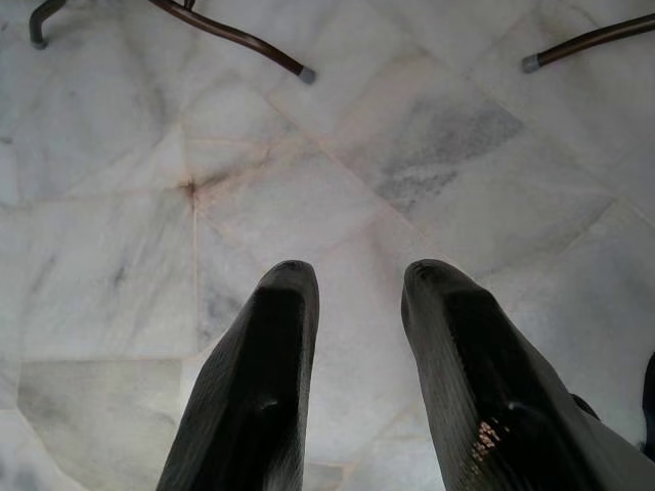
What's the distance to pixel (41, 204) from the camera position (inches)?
approximately 34.6 inches
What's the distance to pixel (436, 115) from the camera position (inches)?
approximately 28.9 inches
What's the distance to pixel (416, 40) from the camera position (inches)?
approximately 30.7 inches
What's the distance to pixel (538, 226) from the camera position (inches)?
approximately 26.4 inches
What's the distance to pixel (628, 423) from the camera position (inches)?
approximately 23.7 inches
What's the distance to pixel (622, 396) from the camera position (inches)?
approximately 24.0 inches
